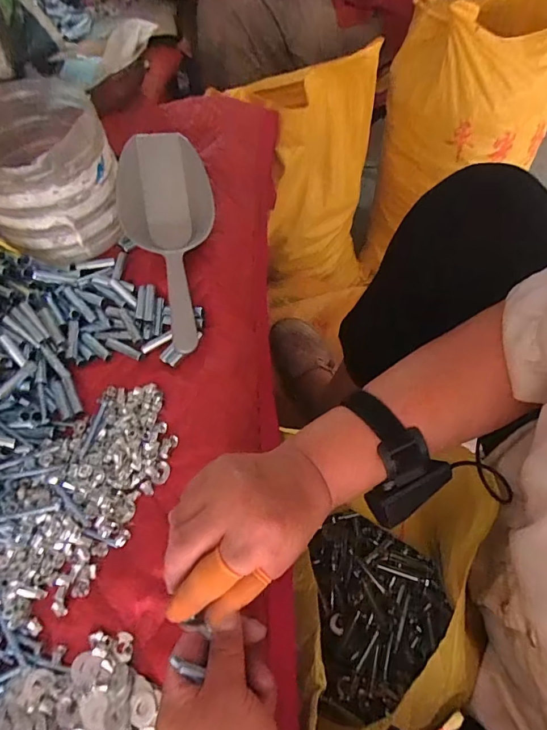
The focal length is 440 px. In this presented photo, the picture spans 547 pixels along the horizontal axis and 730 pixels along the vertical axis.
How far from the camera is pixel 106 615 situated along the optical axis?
361mm

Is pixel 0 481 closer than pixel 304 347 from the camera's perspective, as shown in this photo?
Yes

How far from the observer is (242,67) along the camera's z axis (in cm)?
85.4

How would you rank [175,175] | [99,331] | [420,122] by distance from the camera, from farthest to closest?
1. [420,122]
2. [175,175]
3. [99,331]

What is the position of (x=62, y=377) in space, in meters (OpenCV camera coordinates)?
(-0.223, 0.014, 0.462)

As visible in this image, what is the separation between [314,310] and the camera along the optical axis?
2.654 ft

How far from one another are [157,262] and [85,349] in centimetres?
12.6

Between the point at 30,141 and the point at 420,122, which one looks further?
the point at 420,122

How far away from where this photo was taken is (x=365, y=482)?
0.324 metres

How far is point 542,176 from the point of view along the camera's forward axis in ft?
3.777

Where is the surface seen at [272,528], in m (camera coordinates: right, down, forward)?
(-0.001, 0.099, 0.265)

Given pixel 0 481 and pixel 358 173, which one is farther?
pixel 358 173

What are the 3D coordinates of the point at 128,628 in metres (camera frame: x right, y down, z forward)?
(-0.119, 0.216, 0.358)

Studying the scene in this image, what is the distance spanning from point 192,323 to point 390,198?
0.625 m

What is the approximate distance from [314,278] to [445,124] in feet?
1.170

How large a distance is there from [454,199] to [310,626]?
0.436 m

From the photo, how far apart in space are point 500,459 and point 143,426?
35.4 cm

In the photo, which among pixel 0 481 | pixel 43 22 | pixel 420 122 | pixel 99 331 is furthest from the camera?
pixel 420 122

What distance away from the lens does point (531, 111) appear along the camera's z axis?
701 millimetres

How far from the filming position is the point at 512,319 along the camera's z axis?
30.9cm

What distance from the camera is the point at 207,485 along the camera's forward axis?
0.290 metres

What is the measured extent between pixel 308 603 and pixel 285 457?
0.559ft

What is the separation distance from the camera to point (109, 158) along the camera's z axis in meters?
0.481
